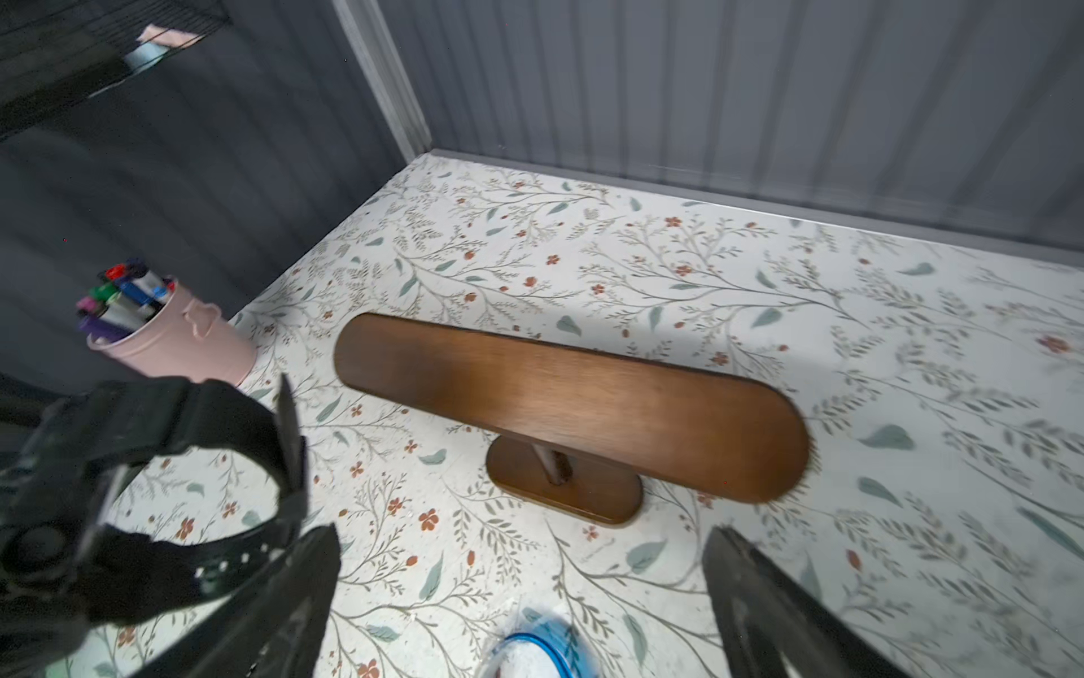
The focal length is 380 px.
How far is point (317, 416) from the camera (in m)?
0.41
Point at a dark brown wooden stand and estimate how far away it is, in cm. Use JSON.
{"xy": [596, 417], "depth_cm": 17.2}
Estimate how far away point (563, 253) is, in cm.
46.4
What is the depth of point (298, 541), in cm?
8.6
